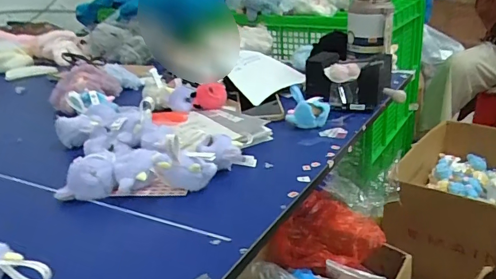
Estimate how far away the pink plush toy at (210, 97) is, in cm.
79.3
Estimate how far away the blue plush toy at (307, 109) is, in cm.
72.8
